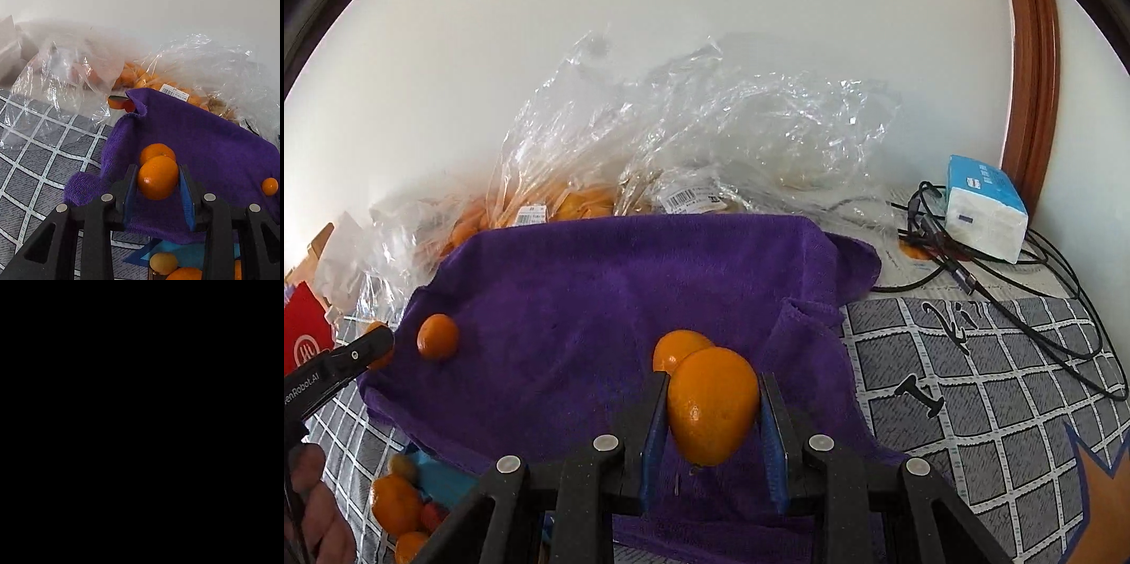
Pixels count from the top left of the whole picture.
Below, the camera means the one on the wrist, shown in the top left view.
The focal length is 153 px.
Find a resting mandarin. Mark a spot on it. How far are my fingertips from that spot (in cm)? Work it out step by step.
Where the fingertips would meet: pixel (157, 169), depth ~ 13.1 cm
Resting mandarin: pixel (154, 150), depth ~ 16.3 cm
Ahead = object depth - fingertip depth = 16.3 - 13.1 = 3.2 cm
Right of the fingertips ~ -0.4 cm
Down from the fingertips ~ -1.2 cm
Total distance = sqrt(ahead**2 + right**2 + down**2) = sqrt(3.2**2 + (-0.4)**2 + (-1.2)**2) = 3.4 cm
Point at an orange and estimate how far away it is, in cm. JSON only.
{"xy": [158, 177], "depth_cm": 9.9}
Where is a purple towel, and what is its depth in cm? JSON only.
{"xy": [210, 141], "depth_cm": 26.1}
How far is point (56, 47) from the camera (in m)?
0.192
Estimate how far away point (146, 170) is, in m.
0.103
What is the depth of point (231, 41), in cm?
30.5
